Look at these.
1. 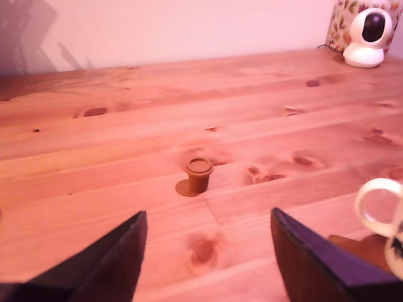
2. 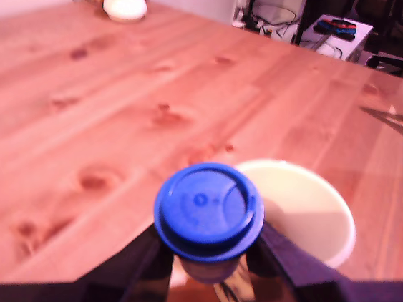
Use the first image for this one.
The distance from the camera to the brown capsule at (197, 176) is 33.6 centimetres.
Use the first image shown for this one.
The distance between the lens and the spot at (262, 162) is 40.7 centimetres.
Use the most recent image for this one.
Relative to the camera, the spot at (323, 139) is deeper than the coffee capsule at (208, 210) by 29.3 centimetres.
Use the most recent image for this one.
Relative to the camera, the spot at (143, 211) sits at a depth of 28.5 centimetres.
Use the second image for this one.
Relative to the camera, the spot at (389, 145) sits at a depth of 39.8 centimetres.
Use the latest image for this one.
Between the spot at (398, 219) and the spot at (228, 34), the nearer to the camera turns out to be the spot at (398, 219).
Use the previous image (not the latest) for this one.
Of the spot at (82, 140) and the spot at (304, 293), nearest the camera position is the spot at (304, 293).
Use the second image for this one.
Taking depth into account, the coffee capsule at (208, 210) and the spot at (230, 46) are 53.1 centimetres apart.
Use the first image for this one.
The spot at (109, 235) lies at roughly 10.6 centimetres from the camera.
